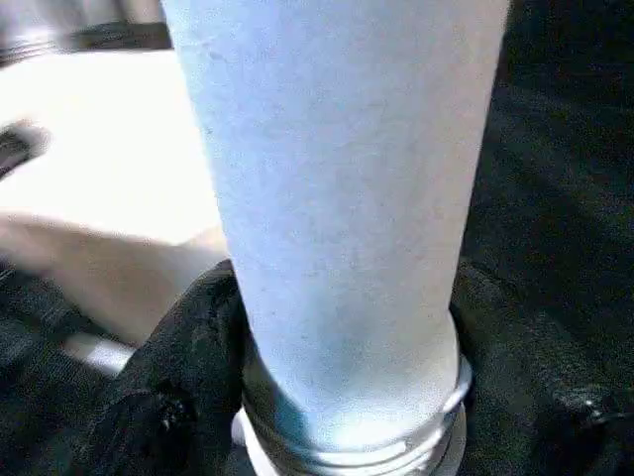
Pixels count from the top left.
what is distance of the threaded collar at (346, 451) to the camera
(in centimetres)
roughly 7.7 cm
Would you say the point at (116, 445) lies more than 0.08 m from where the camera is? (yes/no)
no
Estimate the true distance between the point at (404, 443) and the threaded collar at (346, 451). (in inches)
roughly 0.5 in
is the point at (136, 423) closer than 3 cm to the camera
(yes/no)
no
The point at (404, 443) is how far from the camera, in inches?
roughly 3.0 in
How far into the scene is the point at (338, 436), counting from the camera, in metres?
roughly 0.077 m
